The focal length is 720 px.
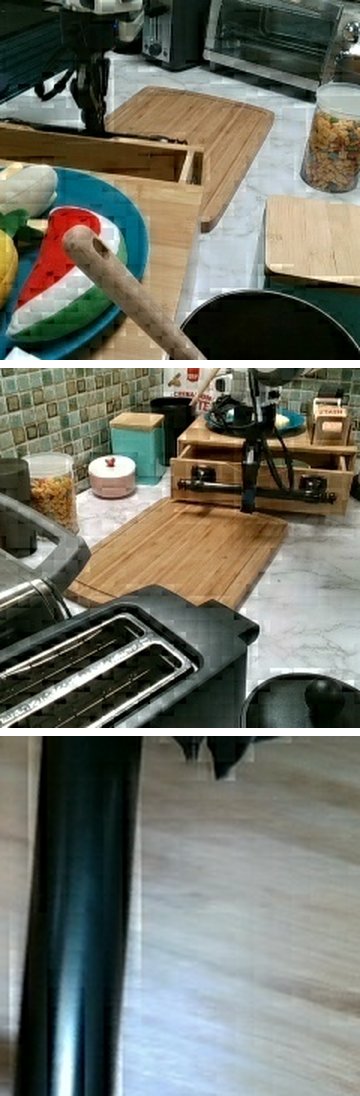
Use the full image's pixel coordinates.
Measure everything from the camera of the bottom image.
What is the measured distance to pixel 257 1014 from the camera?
0.224 metres

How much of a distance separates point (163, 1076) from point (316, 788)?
0.098 meters

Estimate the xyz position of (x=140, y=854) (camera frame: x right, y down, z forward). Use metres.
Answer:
(-0.012, -0.018, 0.220)

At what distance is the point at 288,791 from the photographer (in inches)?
8.90

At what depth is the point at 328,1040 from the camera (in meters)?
0.226

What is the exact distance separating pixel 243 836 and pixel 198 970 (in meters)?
0.043

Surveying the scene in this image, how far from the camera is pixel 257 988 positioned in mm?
224

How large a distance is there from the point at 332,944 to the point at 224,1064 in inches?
1.90

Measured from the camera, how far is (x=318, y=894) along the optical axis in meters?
0.227

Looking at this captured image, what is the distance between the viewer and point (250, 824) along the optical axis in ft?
0.737

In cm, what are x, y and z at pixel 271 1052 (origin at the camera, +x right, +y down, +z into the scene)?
(2.7, 4.0, 22.4)

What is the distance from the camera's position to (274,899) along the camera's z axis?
0.225 m

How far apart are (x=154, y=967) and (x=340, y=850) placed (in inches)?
2.60

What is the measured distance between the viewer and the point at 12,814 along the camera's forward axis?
8.29 inches

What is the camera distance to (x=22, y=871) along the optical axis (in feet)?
0.691

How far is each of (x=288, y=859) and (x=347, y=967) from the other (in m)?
0.036

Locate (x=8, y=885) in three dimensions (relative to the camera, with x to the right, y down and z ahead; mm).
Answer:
(-50, -9, 210)
